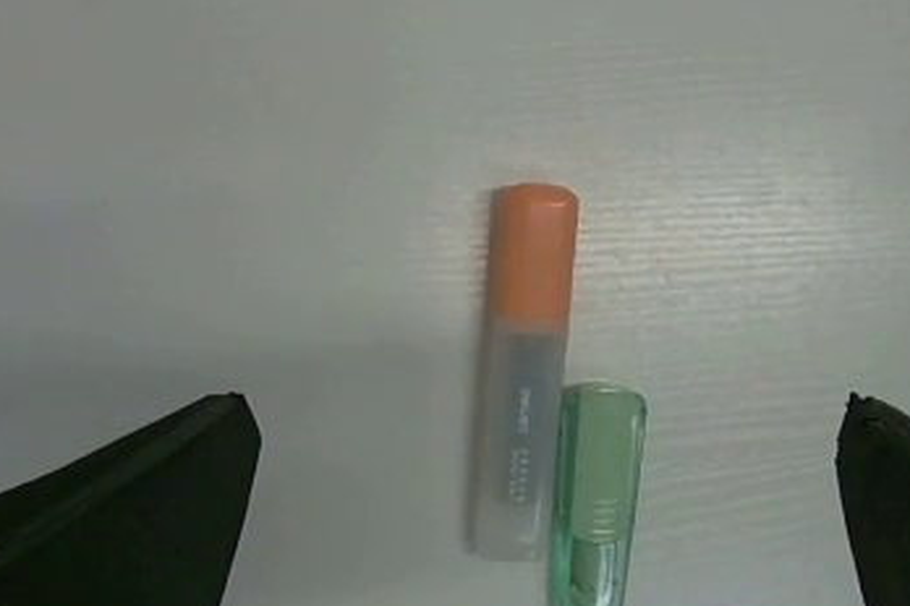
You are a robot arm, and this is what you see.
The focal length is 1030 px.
Within the frame, could more equal-width items be lined up side by side to the left of the green highlighter located at (x=605, y=419) than to its right? Yes.
Between saying the green highlighter located at (x=605, y=419) is on the photo's right and saying it is on the photo's left, which is the mistake, the first or the second? The second.
